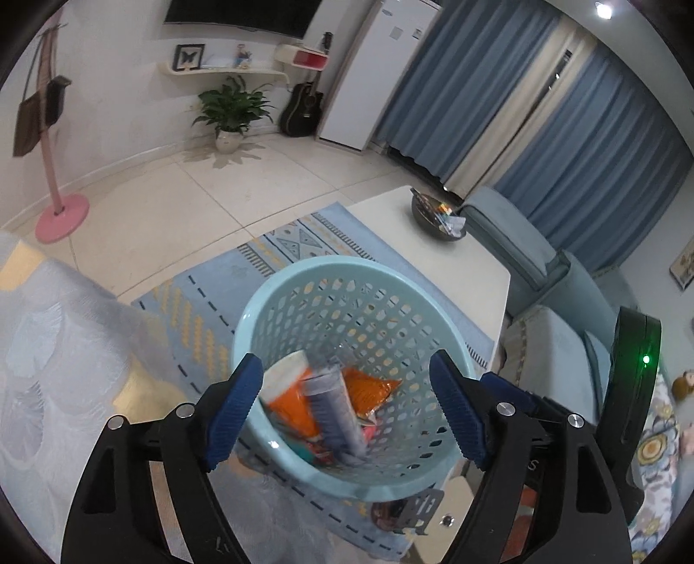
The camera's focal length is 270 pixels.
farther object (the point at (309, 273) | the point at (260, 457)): point at (260, 457)
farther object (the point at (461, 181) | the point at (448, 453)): point at (461, 181)
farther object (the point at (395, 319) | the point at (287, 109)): point at (287, 109)
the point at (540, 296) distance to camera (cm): 132.4
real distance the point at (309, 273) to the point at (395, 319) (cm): 14.4
